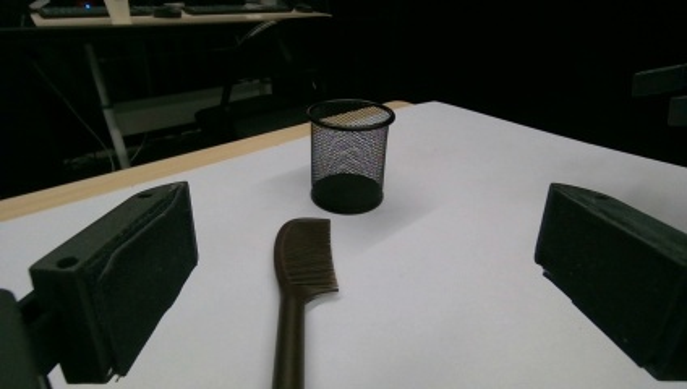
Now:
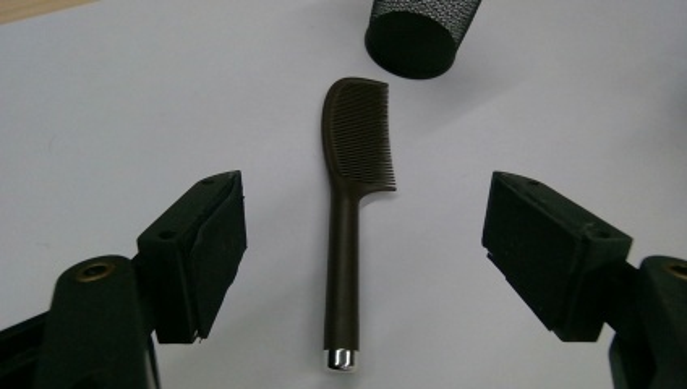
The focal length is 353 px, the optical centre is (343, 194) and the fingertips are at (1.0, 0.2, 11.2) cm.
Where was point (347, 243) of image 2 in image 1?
[292, 333]
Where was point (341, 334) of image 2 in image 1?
out of view
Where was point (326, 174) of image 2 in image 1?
[277, 286]
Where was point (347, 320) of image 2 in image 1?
out of view
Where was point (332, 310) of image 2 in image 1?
[279, 387]
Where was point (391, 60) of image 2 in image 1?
[331, 204]
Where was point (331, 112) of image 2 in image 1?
[282, 241]
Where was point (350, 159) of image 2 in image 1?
[298, 271]
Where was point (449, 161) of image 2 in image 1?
[387, 265]
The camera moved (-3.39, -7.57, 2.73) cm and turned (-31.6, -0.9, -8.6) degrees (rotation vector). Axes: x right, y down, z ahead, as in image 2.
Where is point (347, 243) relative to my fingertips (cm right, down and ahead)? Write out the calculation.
Match in image 1: (292, 333)
Lens distortion: small
With the camera's turn undone = (292, 333) rotated by (31.6, 0.9, 8.6) degrees = (295, 123)
Parallax in y = 123 − 243 = -120 px
Pixels from centre = 123 − 194 = -71 px
Depth = (focal length × move down − pixels from centre × move ahead) ÷ parallax = (353 × (-7.57) − (-71) × 2.73) ÷ (-120) = (-2672.21 − (-193.83)) ÷ (-120) = -2478.38 ÷ (-120) = 20.7 cm
Right of the camera = (x − centre x) × depth ÷ focal length = (347 − 343) × 20.7 ÷ 353 = 0.2 cm
Down from the camera = (y − centre y) × depth ÷ focal length = (243 − 194) × 20.7 ÷ 353 = 2.9 cm
From the fingertips = (right, down, depth) − fingertips = (0.2, 2.9, 20.7) − (1.0, 0.2, 11.2) = (-0.8, 2.7, 9.5) cm
If I closed now, would that point be between the fingertips? no
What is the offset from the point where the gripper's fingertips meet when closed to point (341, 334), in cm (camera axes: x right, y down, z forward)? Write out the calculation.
Match in image 1: out of view, so can't triangulate
Estimated depth ≈ 18.1 cm
Right of the camera = (x − centre x) × depth ÷ focal length = (341 − 343) × 18.1 ÷ 353 = -0.1 cm
Down from the camera = (y − centre y) × depth ÷ focal length = (334 − 194) × 18.1 ÷ 353 = 7.2 cm
From the fingertips = (right, down, depth) − fingertips = (-0.1, 7.2, 18.1) − (1.0, 0.2, 11.2) = (-1.1, 7.0, 6.9) cm
If I closed now, would that point be between the fingertips? no
